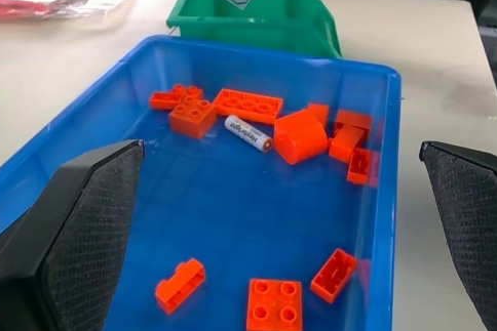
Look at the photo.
In a 1x2 grid whose cells are indexed by increasing x, which cell contains the long orange block at column 171, row 291, column 1 or column 0? Column 0
If someone named the wrong side of the white-labelled battery at column 247, row 132 for the long orange block at column 171, row 291 from the camera's view, which side would a correction say: left or right? Left
With a dark bar growing down from the image's top, would the white-labelled battery at column 247, row 132 stay uncovered longer than the long orange block at column 171, row 291? No
